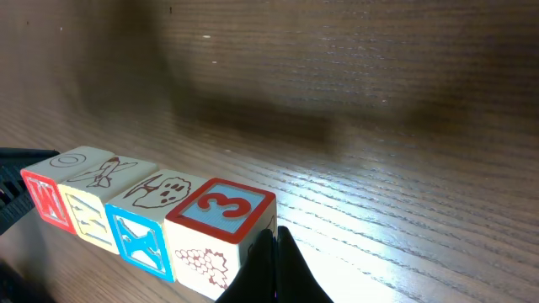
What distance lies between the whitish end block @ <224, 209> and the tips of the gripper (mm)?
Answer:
21 mm
